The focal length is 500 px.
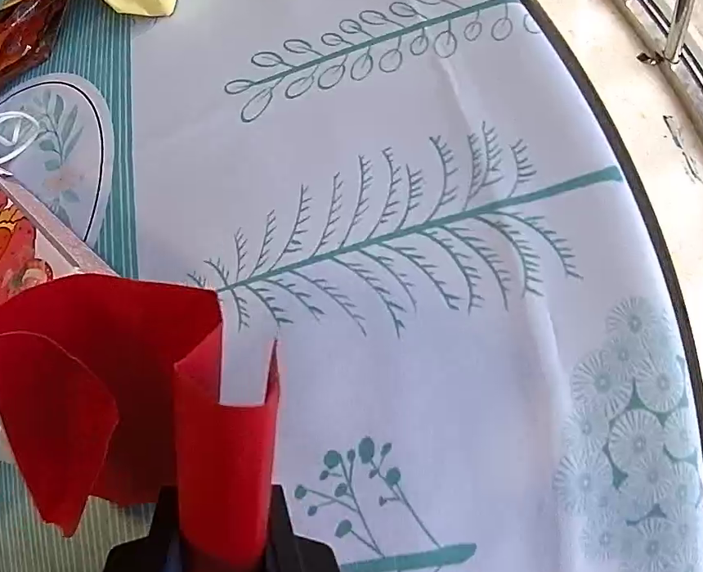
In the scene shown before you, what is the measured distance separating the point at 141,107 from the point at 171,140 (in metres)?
0.032

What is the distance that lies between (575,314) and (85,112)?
23.3 centimetres

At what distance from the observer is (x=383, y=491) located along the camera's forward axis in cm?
13.6

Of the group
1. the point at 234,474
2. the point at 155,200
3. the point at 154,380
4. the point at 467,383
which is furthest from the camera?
the point at 155,200

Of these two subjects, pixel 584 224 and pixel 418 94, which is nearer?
pixel 584 224

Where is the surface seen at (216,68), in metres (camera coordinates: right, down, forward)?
(-0.053, -0.097, 0.203)

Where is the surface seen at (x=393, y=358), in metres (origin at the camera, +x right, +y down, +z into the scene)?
(0.013, 0.021, 0.147)

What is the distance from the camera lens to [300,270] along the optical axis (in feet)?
0.537

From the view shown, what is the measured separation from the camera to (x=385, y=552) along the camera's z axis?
0.130m

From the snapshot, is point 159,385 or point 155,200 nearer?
point 159,385

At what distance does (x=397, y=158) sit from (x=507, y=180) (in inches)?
1.46

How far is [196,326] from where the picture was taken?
10.5 cm

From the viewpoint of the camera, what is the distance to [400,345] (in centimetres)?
14.8

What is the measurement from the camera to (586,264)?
5.55 inches

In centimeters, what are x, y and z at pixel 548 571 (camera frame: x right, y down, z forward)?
(6.0, 7.4, 11.7)

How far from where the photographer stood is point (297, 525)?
13.8 cm

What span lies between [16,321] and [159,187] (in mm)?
108

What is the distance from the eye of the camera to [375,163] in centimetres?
16.8

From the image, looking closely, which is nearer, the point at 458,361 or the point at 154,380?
the point at 154,380

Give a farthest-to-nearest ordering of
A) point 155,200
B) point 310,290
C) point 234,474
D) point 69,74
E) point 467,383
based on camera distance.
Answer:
1. point 69,74
2. point 155,200
3. point 310,290
4. point 467,383
5. point 234,474

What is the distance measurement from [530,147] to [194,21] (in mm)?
167

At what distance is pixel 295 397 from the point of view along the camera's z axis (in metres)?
0.151

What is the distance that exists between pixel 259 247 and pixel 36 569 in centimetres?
16.1
